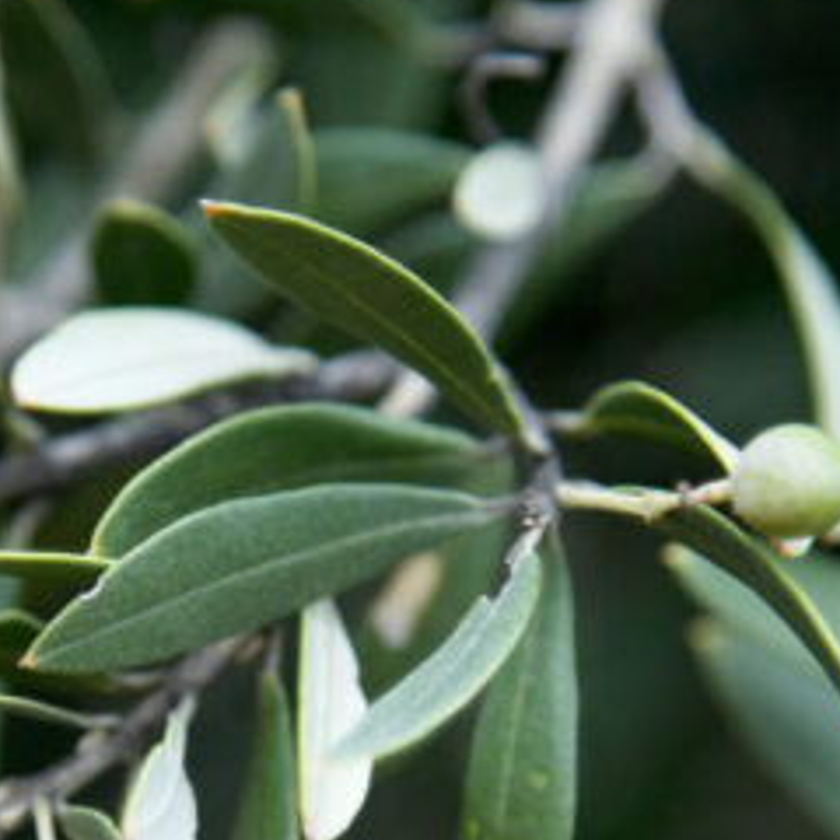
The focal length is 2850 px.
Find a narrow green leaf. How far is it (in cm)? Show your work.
Pixel: (246, 568)
Edges: (26, 659), (477, 498)
Apparent size = √((477 − 26)² + (659 − 498)²) = 479 px
Real size ≈ 4.9 cm
Depth = focal length × real size / apparent size = 2850 × 4.9 / 479 = 29.2 cm
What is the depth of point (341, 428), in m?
0.312
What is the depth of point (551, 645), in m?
0.304
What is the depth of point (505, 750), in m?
0.304
